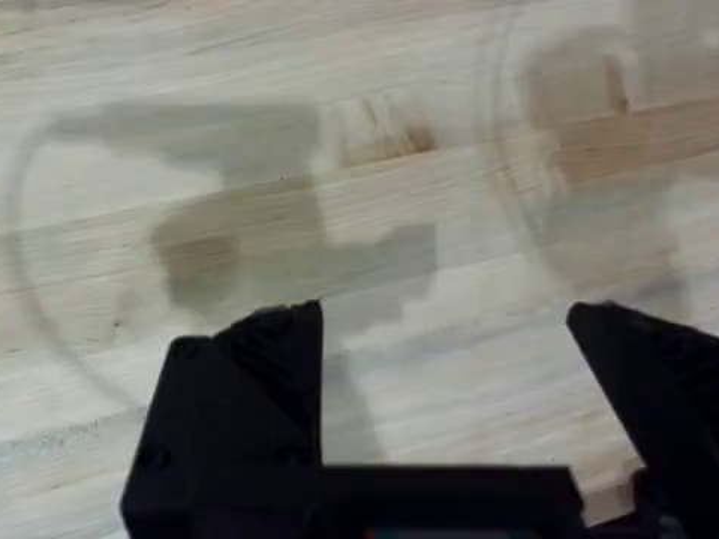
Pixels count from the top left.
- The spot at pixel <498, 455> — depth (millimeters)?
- 471 millimeters.
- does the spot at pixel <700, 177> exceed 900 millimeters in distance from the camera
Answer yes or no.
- No.
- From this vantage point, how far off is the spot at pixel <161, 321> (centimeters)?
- 37.5 centimeters.
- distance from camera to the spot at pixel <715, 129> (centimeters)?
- 47.5 centimeters.
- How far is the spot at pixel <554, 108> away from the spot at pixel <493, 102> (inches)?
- 2.0 inches.
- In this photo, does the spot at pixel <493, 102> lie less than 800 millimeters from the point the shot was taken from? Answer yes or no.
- Yes.
